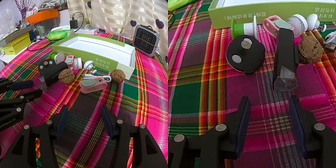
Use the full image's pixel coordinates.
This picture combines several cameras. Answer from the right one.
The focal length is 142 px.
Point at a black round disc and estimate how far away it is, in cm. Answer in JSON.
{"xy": [245, 54], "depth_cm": 14.6}
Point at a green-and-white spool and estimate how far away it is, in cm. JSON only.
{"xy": [244, 27], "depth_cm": 16.3}
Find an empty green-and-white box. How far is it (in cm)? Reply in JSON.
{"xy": [283, 12], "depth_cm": 19.0}
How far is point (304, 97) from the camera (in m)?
0.131
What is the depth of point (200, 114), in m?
0.121
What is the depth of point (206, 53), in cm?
17.3
